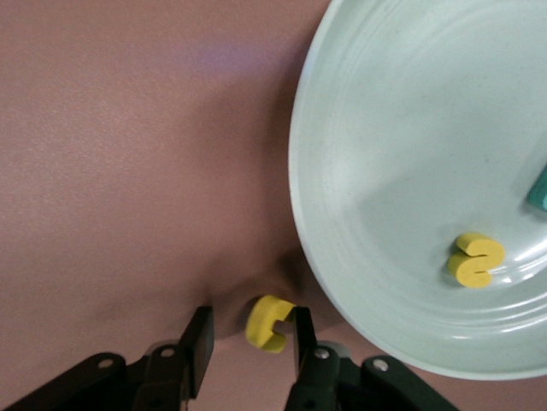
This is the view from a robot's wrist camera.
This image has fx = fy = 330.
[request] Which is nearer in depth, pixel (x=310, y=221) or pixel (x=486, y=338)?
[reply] Pixel (x=310, y=221)
